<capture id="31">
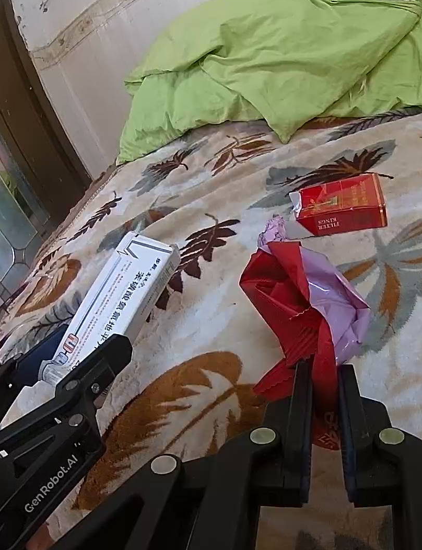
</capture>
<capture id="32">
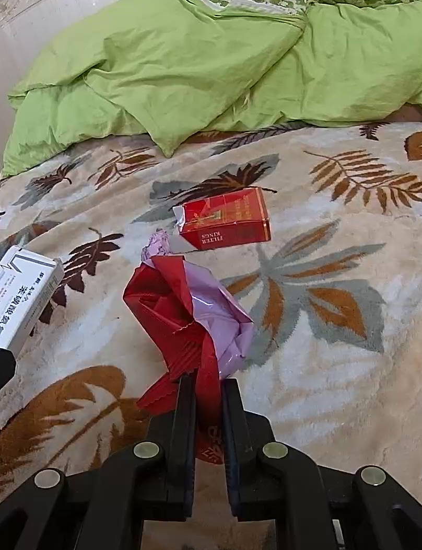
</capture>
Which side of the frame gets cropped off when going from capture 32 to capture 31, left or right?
Right.

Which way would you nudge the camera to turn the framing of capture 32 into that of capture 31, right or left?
Left.

